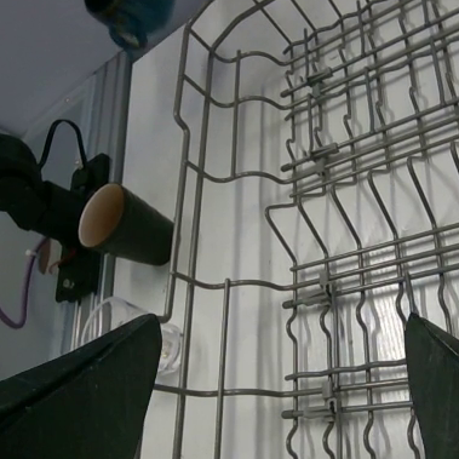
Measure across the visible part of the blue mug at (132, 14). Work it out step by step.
Physical span ≈ 7.7 cm
Edges: (91, 14), (171, 14)
Apparent span = 171 − 91 = 80 px
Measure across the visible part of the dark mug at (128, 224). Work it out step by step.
Physical span ≈ 6.1 cm
Edges: (119, 257), (136, 196)
Apparent span = √((136 − 119)² + (257 − 196)²) = 63 px
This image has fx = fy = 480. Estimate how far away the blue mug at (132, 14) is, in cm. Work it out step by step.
Depth = focal length × physical span / apparent span = 480 × 7.7 / 80 = 46.2 cm
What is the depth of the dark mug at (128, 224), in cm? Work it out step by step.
Depth = focal length × physical span / apparent span = 480 × 6.1 / 63 = 46.5 cm
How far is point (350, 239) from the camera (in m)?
0.374
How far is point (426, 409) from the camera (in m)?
0.121
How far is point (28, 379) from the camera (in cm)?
9.3
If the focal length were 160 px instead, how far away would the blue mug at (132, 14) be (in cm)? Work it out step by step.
Depth = focal length × physical span / apparent span = 160 × 7.7 / 80 = 15.4 cm
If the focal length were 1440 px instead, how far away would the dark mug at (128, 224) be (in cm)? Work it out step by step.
Depth = focal length × physical span / apparent span = 1440 × 6.1 / 63 = 139.4 cm
